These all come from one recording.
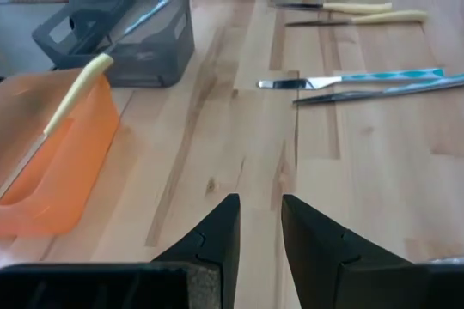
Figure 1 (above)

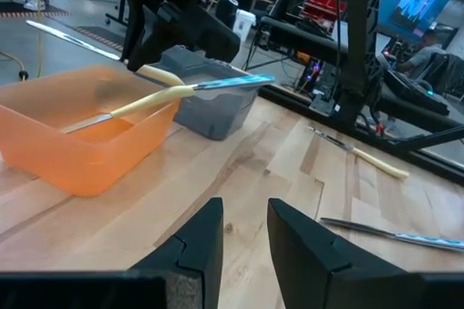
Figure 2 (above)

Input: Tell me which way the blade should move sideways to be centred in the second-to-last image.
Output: left
